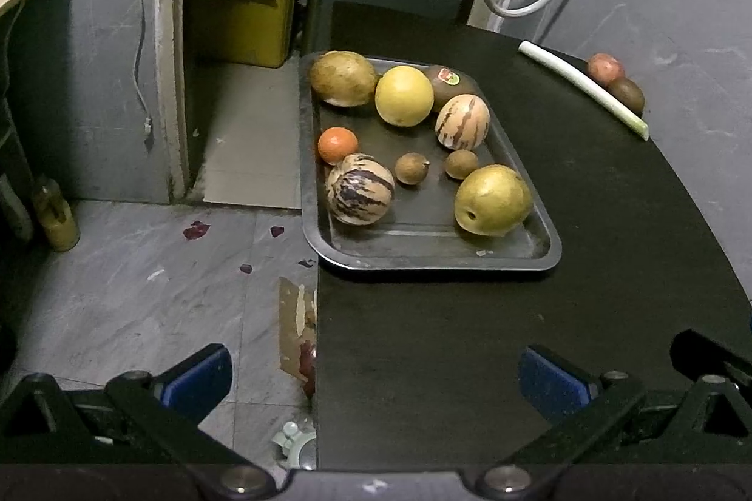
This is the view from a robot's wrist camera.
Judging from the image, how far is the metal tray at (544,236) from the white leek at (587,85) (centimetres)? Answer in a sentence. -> The estimated distance from the white leek at (587,85) to the metal tray at (544,236) is 37.8 centimetres.
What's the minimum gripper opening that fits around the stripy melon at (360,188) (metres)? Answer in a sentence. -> The stripy melon at (360,188) measures 0.049 metres across.
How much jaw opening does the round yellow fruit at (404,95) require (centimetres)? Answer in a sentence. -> The true width of the round yellow fruit at (404,95) is 5.6 centimetres.
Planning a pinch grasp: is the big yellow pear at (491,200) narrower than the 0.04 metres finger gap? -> No.
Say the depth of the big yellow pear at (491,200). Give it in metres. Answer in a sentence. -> In this image, the depth of the big yellow pear at (491,200) is roughly 0.320 metres.
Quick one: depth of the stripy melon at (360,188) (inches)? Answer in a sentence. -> The distance between the lens and the stripy melon at (360,188) is 11.8 inches.
